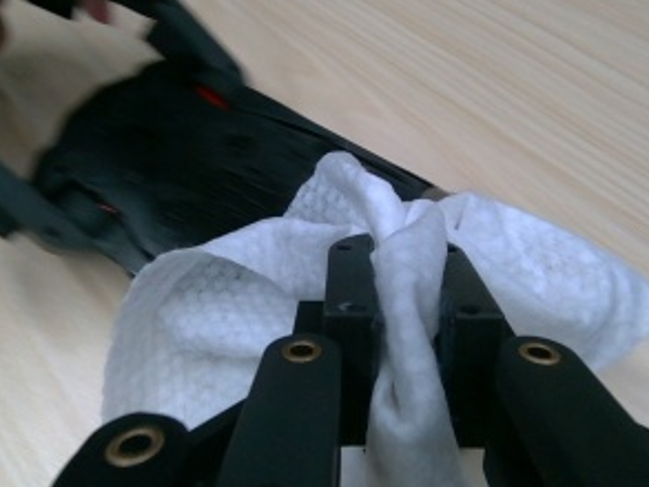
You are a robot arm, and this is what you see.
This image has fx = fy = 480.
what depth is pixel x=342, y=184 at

4.2 inches

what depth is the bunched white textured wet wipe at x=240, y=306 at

3.8 inches

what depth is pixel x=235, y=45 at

9.3 inches

